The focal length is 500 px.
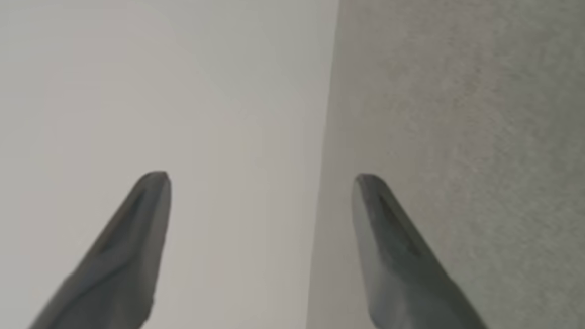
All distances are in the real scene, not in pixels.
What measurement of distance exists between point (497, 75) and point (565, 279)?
0.071 m

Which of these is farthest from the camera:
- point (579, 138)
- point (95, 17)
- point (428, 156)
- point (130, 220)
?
point (95, 17)

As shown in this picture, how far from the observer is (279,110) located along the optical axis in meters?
0.639

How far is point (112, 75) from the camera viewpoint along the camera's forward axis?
1.887ft

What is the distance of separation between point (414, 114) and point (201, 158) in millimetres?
446

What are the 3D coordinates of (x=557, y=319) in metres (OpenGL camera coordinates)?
(0.084, -0.049, -0.172)

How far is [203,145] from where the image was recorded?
652mm

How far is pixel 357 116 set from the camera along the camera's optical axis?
35.0 cm

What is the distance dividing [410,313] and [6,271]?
74.4 cm

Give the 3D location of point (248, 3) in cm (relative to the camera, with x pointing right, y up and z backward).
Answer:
(-5.1, 18.5, -55.3)

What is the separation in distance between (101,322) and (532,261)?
0.151m

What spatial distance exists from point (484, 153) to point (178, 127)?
0.488 m

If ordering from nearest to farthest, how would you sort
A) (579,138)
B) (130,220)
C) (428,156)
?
(130,220) → (579,138) → (428,156)

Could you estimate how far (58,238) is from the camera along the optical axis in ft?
2.213

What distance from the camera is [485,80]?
191mm

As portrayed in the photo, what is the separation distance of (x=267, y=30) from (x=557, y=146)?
1.498 feet

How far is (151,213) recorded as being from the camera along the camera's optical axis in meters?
0.093

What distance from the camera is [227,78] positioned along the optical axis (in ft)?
1.977

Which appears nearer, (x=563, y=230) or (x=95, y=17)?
(x=563, y=230)

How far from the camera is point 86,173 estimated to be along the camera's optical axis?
0.638 meters

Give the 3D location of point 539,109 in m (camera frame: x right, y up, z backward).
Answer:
(0.079, 0.018, -0.165)

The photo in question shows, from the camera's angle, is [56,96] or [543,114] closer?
[543,114]

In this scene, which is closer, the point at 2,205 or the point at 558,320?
the point at 558,320
